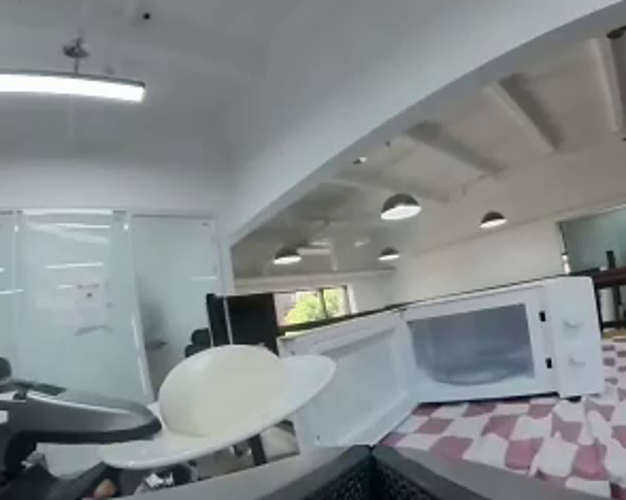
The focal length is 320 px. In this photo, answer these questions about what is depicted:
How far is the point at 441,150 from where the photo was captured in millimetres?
4471

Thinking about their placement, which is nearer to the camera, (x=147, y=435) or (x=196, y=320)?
(x=147, y=435)

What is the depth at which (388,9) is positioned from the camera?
1.944 metres

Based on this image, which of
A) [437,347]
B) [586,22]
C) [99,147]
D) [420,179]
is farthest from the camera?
[420,179]

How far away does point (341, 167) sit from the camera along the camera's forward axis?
2510 millimetres

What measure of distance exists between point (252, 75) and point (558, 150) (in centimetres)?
494.5

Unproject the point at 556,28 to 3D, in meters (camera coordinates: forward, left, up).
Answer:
(1.121, -1.100, 1.109)

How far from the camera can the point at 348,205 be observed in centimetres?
562.3

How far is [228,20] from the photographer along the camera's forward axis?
8.482 feet

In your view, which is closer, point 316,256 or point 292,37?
point 292,37

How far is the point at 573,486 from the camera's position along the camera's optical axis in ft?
0.919

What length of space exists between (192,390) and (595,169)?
20.276 feet

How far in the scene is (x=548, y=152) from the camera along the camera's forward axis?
4.531 meters

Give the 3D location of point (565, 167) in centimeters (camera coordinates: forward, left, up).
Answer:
(438.8, -418.5, 152.8)

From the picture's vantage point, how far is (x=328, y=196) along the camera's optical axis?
5.334 metres

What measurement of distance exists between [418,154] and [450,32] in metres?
3.084

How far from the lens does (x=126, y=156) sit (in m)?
3.260

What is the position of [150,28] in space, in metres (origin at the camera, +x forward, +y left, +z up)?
(2.489, 1.470, 1.922)

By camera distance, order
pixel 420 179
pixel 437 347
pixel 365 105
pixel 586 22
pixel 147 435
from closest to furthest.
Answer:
pixel 147 435, pixel 437 347, pixel 586 22, pixel 365 105, pixel 420 179

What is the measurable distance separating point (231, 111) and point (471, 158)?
3.667m

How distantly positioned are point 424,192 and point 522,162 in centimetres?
191.8

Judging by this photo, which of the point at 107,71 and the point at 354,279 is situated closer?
the point at 107,71

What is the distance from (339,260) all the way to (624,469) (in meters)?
5.612
